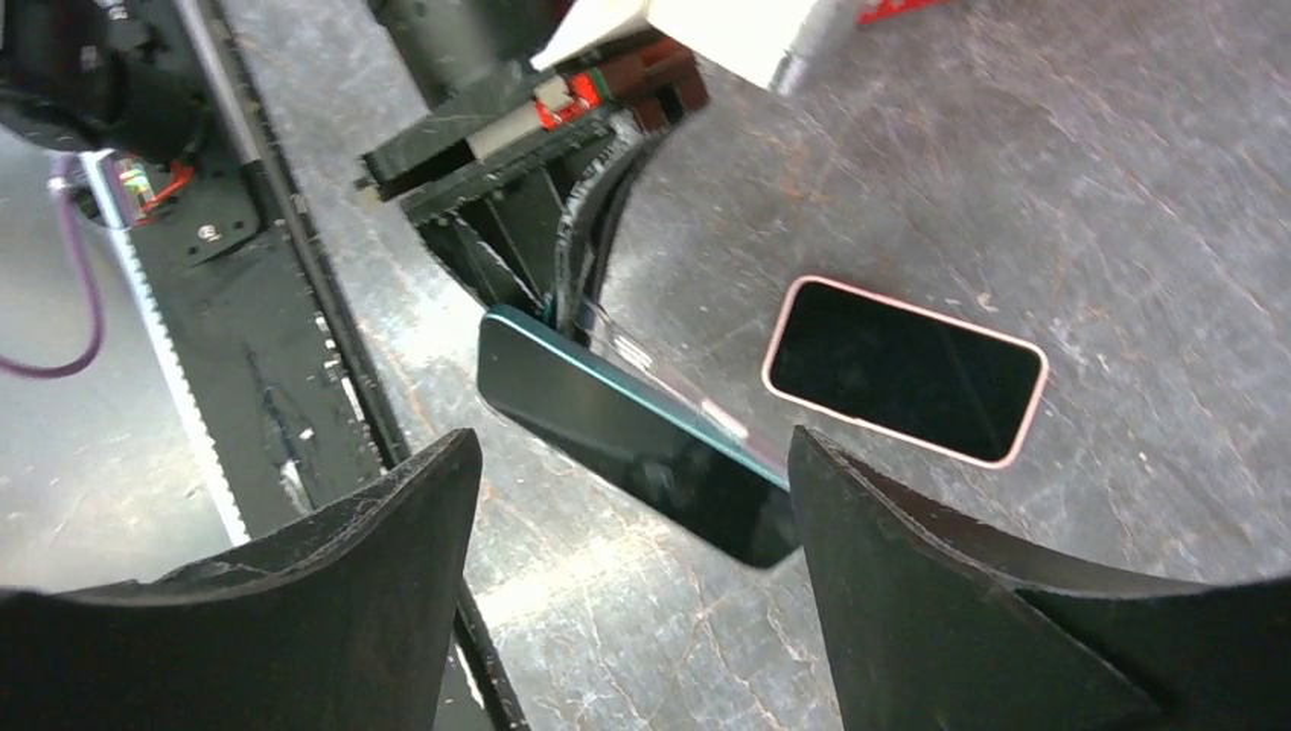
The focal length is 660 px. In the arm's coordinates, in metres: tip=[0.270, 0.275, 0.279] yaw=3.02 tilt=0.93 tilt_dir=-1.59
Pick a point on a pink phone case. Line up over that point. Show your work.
Pink phone case: pixel (894, 303)
Going straight down, the gripper lands at: (669, 426)
Error right in the picture ≈ 0.115 m
Error up in the picture ≈ 0.062 m
Picture right, in the arm's axes = (cos(yaw), sin(yaw)) = (cos(3.02), sin(3.02)) = (-0.993, 0.121)
Picture up, in the arm's axes = (-sin(yaw), cos(yaw)) = (-0.121, -0.993)
Move = error right * picture right + error up * picture up = 0.115 * (-0.993, 0.121) + 0.062 * (-0.121, -0.993) = (-0.122, -0.048) m
Target = tip + move = (0.270, 0.275) + (-0.122, -0.048) = (0.148, 0.227) m
Length of the move = sqrt((-0.122)^2 + (-0.048)^2) = 0.131 m
Already lined up (within 0.02 m)? 0.131 >= 0.02, so no
